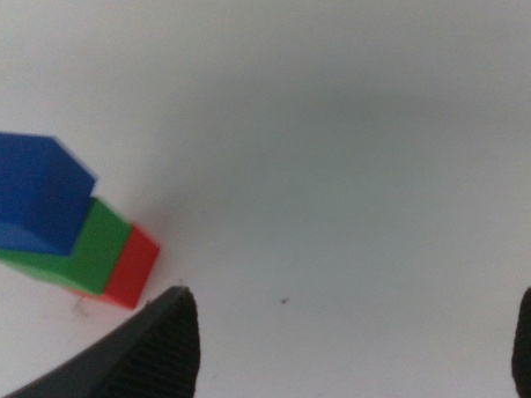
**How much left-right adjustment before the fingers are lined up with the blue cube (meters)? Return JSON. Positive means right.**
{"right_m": -0.160}

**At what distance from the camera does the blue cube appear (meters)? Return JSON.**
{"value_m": 0.267}

